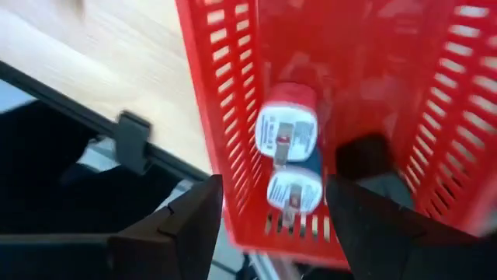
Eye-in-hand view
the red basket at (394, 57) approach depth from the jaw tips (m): 0.035
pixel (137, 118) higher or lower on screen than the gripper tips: higher
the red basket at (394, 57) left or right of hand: right
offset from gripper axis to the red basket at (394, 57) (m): 0.061 right; 0.051 up
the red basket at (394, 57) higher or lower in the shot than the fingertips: higher
